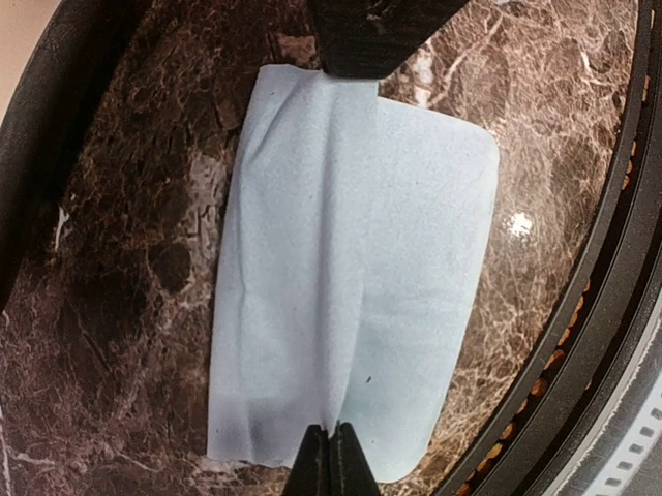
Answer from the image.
> Compute the depth difference, the point at (303, 53) minus the point at (46, 141).
About 36 millimetres further away.
> Depth of the point at (484, 277) from the viewer?
Close to 111 millimetres.
> At what distance from the camera does the point at (418, 274) appear?
About 111 millimetres.
> Estimate the real-world distance between the point at (198, 444) and the point at (303, 53).
Somewhere around 145 millimetres.
> Let me check the distance from the point at (418, 274) to the point at (484, 277).
Around 24 millimetres, point to point.
> What's the z-distance of the point at (600, 176) from the camera?
Maybe 108 millimetres.
> I need the actual distance from the point at (600, 176) to the point at (535, 355), not the on-screen one.
approx 75 millimetres
